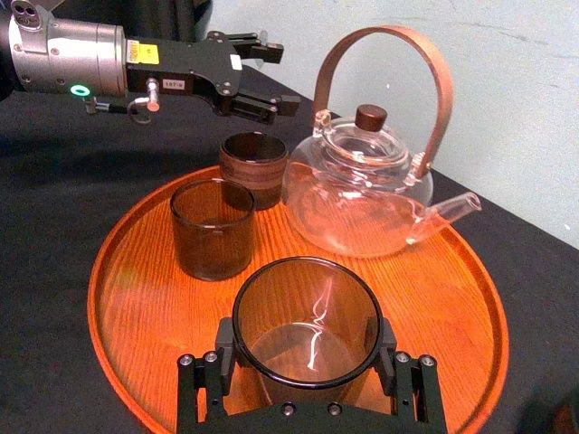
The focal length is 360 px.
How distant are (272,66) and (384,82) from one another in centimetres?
31.1

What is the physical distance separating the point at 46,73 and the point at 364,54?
1.441ft

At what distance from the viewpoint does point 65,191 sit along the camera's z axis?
380mm

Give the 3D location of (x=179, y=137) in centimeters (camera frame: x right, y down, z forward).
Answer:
(-15.9, -12.0, 50.5)

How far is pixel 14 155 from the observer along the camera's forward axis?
0.424 metres

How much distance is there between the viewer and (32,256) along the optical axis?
30.2cm

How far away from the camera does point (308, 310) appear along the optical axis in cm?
20.2

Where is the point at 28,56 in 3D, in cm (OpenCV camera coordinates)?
(-20.1, -12.7, 27.0)

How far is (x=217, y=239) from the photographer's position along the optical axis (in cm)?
26.8

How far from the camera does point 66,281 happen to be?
285 mm

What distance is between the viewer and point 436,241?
367 mm

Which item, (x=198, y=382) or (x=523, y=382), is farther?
(x=523, y=382)

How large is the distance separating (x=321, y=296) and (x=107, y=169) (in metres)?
0.342

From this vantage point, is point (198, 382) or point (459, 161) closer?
point (198, 382)

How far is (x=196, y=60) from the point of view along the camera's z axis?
1.049ft

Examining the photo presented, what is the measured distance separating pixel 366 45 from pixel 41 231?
50.0 cm

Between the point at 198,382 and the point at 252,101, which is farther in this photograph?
the point at 252,101

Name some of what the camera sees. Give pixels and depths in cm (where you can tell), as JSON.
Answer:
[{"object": "glass", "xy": [306, 331]}, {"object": "tray", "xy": [136, 297], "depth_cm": 27.5}]
